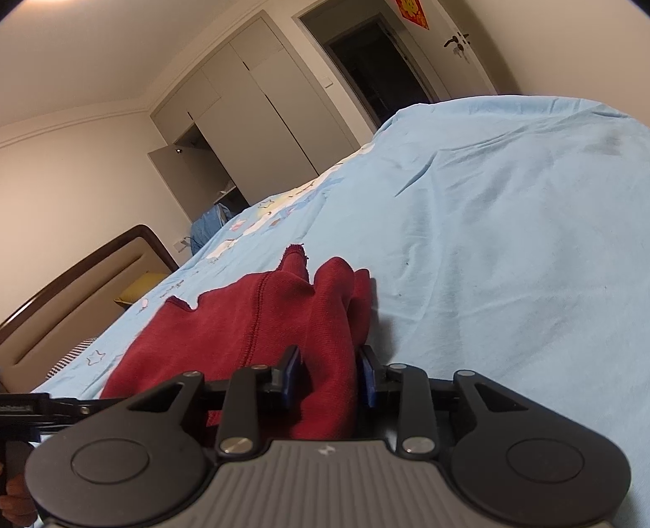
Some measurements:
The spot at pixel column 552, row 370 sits 3in from the camera.
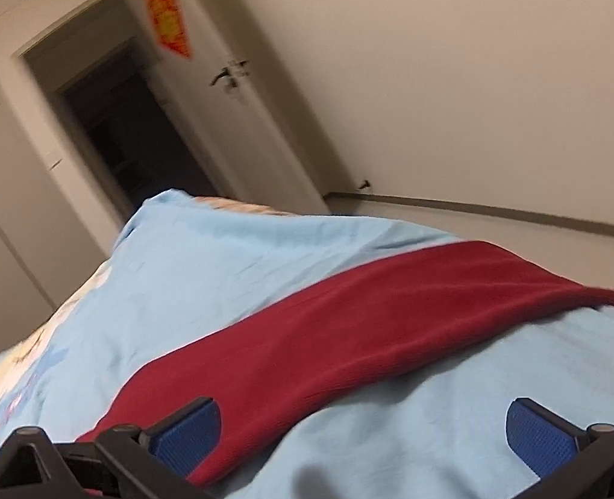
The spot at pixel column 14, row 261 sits 95in from the camera.
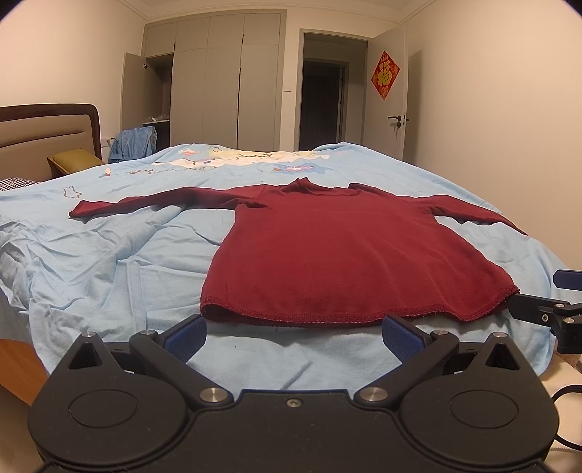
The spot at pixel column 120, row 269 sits 11in from the camera.
